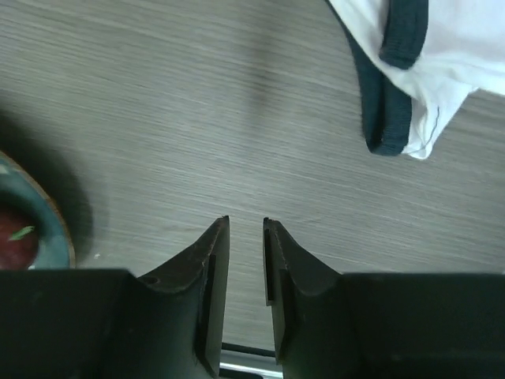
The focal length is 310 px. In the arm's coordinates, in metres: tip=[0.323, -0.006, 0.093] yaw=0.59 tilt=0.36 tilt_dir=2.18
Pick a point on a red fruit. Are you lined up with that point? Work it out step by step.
Red fruit: at (18, 233)
Going straight down, the gripper lands at: (250, 160)
Offset right in the picture ≈ -0.153 m
Offset up in the picture ≈ -0.037 m
Picture right, in the arm's axes = (cos(yaw), sin(yaw)) = (cos(0.59), sin(0.59)) = (0.831, 0.556)
Picture up, in the arm's axes = (-sin(yaw), cos(yaw)) = (-0.556, 0.831)
Move = offset right · picture right + offset up · picture up = -0.153 · (0.831, 0.556) + (-0.037) · (-0.556, 0.831) = (-0.107, -0.116) m
Goal = tip + move = (0.323, -0.006) + (-0.107, -0.116) = (0.216, -0.122) m
Distance to move = √((-0.107)² + (-0.116)²) = 0.158 m
Lined up (within 0.02 m)? 0.158 ≥ 0.02, so no
